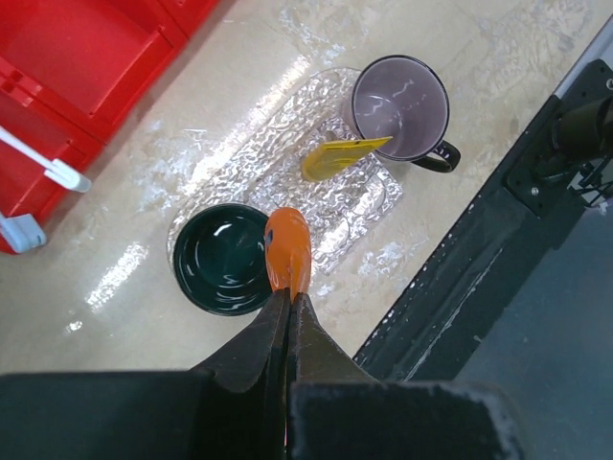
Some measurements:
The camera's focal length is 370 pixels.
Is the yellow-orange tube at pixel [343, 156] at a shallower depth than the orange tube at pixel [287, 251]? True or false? false
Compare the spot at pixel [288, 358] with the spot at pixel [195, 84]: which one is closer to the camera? spot at pixel [288, 358]
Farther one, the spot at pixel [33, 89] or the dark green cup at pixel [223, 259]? dark green cup at pixel [223, 259]
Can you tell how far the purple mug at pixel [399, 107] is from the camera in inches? 14.8
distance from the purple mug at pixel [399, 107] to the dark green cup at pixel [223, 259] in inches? 9.1
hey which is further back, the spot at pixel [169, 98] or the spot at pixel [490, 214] spot at pixel [490, 214]
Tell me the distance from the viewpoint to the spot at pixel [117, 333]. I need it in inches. 14.2
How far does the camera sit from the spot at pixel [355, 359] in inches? 16.0
